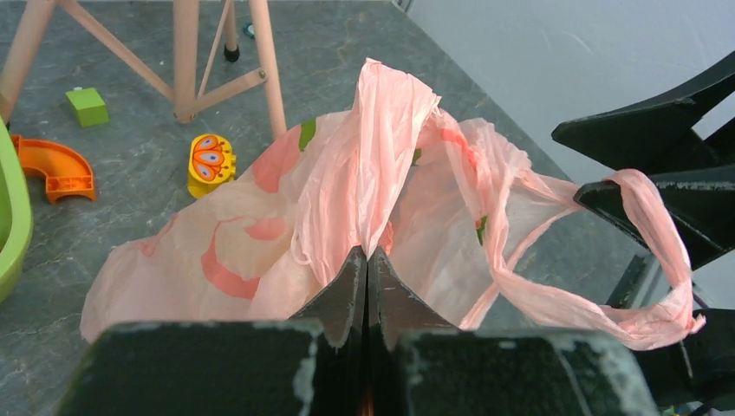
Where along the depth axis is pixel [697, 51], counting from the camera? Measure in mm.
544 mm.
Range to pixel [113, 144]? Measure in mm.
371 mm.
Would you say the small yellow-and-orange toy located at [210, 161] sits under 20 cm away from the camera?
No.
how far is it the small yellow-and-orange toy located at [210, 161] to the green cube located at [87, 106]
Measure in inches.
4.9 in.
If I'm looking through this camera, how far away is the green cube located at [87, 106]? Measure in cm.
35.5 cm.
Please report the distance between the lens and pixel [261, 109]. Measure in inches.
18.8 in.
